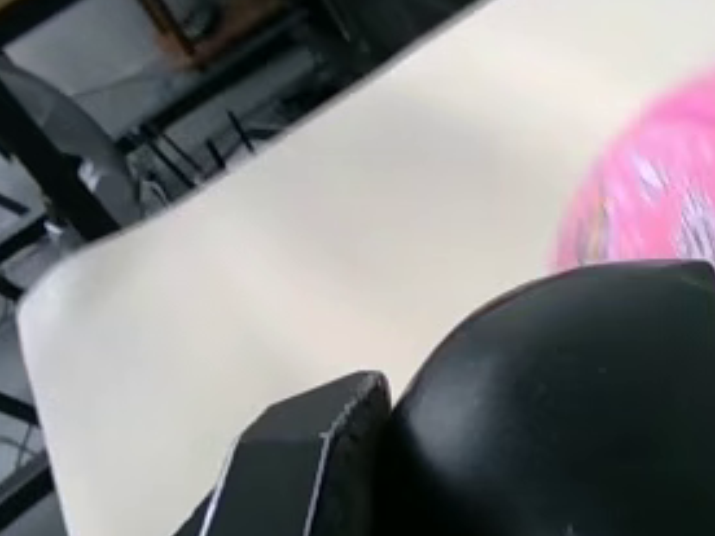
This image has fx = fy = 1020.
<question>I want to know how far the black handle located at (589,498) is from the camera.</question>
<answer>That's 7.5 cm.</answer>
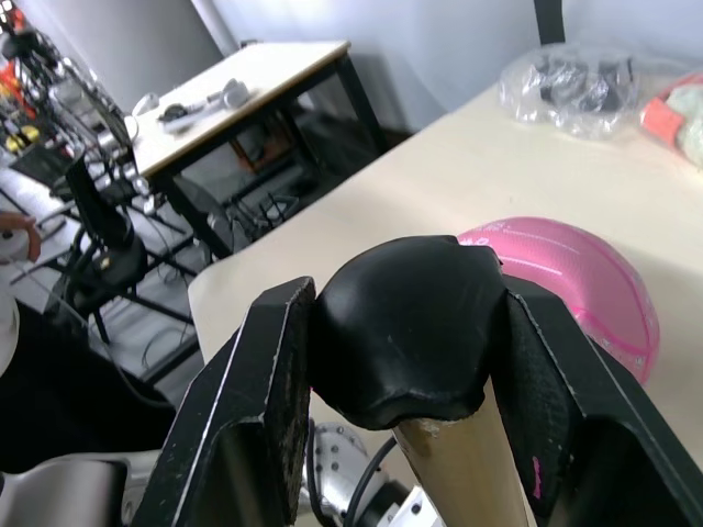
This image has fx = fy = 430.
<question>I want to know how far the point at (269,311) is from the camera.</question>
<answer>That's 7.6 cm.</answer>
